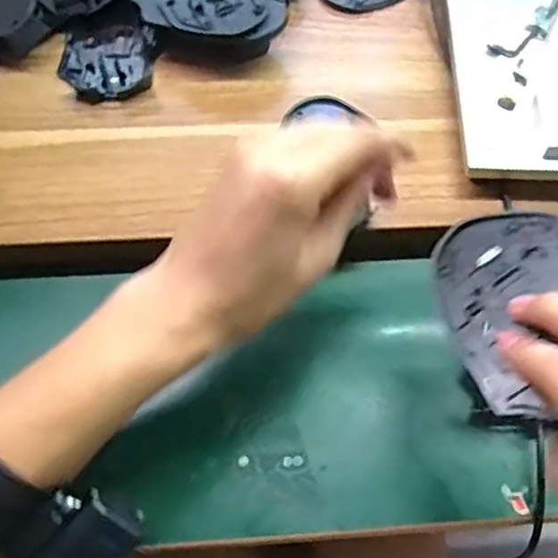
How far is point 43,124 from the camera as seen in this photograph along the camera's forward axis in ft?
1.467

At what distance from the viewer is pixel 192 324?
28.4 centimetres

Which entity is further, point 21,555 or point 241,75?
point 241,75

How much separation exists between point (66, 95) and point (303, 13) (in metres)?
0.193

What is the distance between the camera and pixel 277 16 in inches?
17.82

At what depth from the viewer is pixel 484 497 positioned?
1.114 feet

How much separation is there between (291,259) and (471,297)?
0.088 meters

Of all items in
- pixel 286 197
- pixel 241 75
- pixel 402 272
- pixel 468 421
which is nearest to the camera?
pixel 286 197

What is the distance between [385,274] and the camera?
1.319 ft

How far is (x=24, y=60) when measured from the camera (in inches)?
18.39

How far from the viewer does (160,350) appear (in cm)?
28.4

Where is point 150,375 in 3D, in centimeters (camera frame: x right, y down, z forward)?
(-5.9, 4.6, 28.8)

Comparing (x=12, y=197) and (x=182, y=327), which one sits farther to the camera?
(x=12, y=197)

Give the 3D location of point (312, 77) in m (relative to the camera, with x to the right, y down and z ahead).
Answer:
(0.027, -0.147, 0.465)

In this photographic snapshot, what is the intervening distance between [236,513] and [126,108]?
291 millimetres

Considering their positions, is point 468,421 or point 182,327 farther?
point 468,421

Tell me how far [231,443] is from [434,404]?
0.129 meters

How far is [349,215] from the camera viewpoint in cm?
29.7

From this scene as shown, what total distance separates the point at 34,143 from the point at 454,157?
0.936ft

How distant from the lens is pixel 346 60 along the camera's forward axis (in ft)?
1.567

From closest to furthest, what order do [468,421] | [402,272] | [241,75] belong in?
[468,421], [402,272], [241,75]

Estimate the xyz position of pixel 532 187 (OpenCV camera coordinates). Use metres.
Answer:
(0.175, -0.062, 0.408)

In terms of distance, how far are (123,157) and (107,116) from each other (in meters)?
0.043
